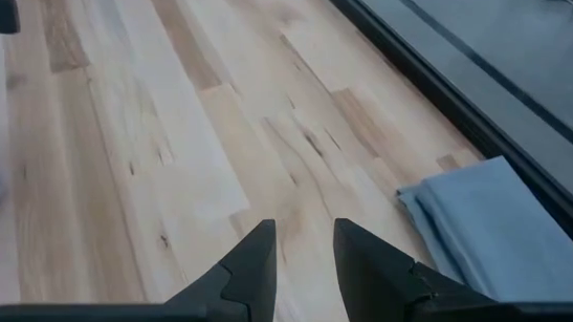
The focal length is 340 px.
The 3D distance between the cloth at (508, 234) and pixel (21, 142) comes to 0.42 meters.
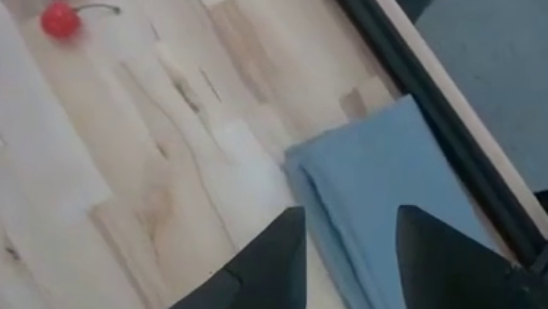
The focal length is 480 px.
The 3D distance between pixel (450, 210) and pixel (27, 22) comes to 0.35 meters.
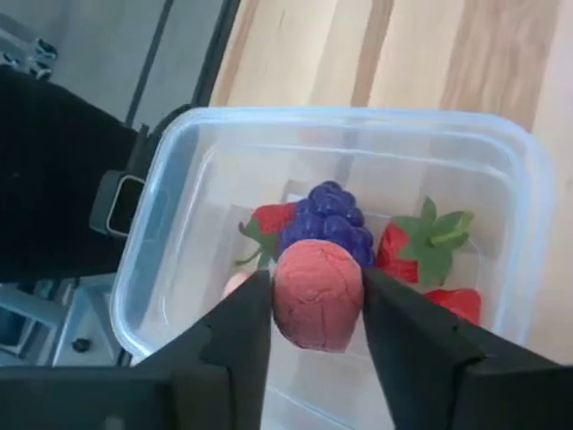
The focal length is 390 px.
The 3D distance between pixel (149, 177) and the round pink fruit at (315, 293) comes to 0.14 meters.
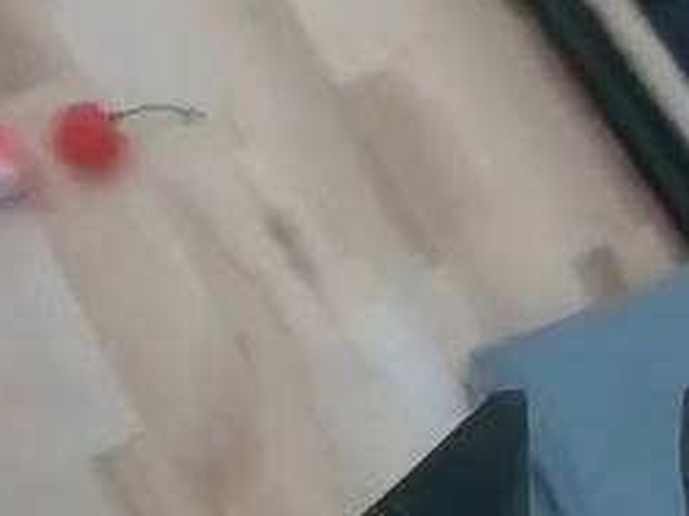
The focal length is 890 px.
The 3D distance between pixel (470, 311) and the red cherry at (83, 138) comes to 0.17 meters.
